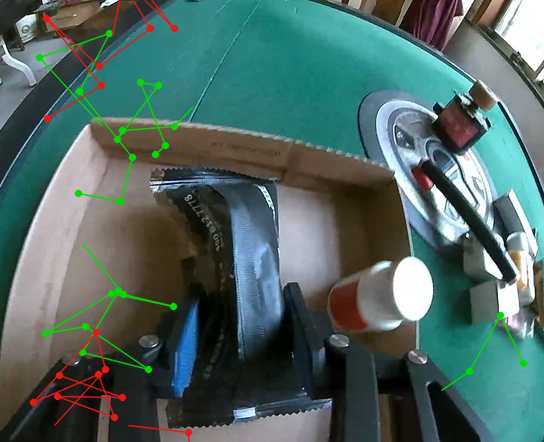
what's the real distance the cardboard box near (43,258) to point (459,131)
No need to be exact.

0.39 meters

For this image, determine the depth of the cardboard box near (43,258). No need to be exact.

Its depth is about 0.11 meters.

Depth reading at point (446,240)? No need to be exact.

I'd say 0.21 meters.

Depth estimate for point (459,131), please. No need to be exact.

It's roughly 0.23 meters from the lens.

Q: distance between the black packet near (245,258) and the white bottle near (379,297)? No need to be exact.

roughly 0.06 meters

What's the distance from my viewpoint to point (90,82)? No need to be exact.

It's about 0.20 meters away.

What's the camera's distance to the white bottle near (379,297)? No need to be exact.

The depth is 0.11 meters.

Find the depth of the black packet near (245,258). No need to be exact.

It's 0.10 meters away.

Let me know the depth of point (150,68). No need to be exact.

That's 0.22 meters.

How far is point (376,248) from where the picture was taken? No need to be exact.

About 0.17 meters from the camera.

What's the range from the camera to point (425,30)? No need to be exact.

Looks like 0.77 meters.

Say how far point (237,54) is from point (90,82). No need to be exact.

Roughly 0.16 meters.

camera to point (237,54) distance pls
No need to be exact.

It's roughly 0.25 meters from the lens.

